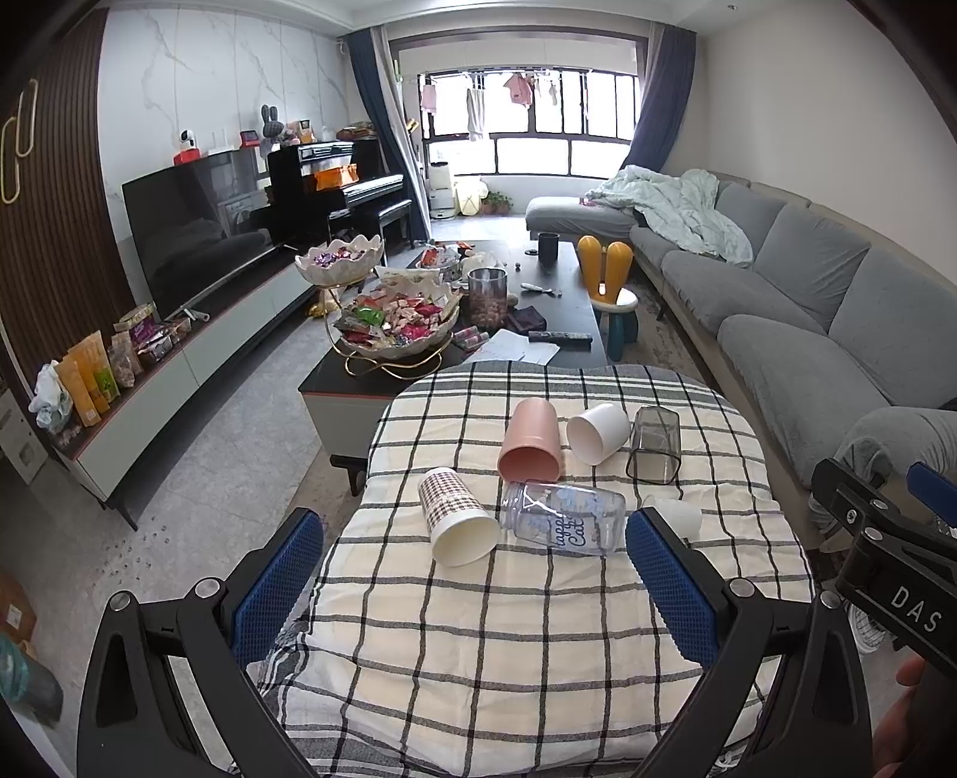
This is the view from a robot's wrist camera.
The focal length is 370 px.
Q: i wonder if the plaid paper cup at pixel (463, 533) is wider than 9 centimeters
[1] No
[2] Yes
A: [1] No
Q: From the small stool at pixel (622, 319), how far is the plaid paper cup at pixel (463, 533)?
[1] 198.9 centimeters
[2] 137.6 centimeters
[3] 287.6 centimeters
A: [2] 137.6 centimeters
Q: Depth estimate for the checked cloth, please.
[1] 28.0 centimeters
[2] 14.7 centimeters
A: [1] 28.0 centimeters
